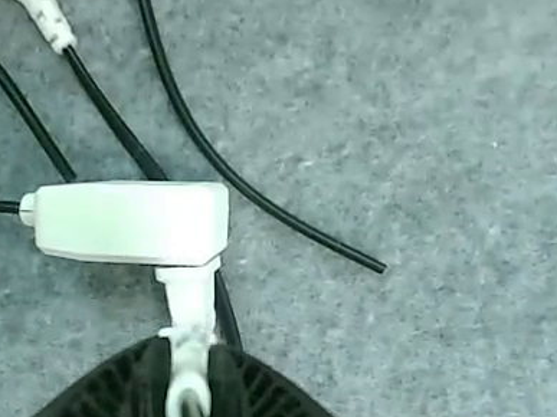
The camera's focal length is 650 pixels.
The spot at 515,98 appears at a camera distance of 19.4 centimetres.
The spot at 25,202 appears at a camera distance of 17.7 centimetres.
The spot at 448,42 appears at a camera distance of 19.4 centimetres.
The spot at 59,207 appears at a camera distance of 16.7 centimetres.
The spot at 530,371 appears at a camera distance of 19.4 centimetres.
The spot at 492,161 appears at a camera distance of 19.4 centimetres.
